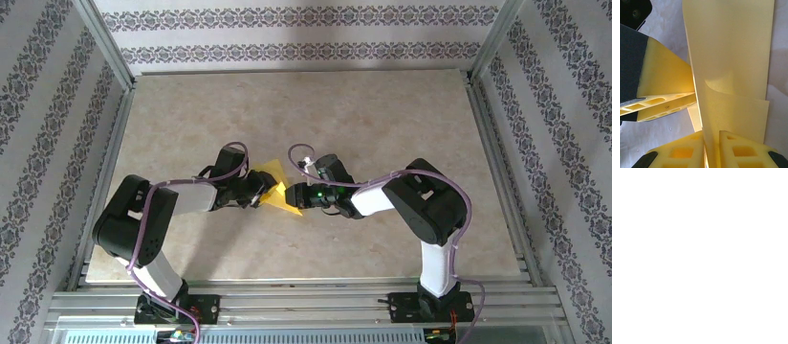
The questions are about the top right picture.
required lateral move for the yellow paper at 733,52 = Right
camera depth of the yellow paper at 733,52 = 11.1 cm
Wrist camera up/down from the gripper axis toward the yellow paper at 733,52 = Up
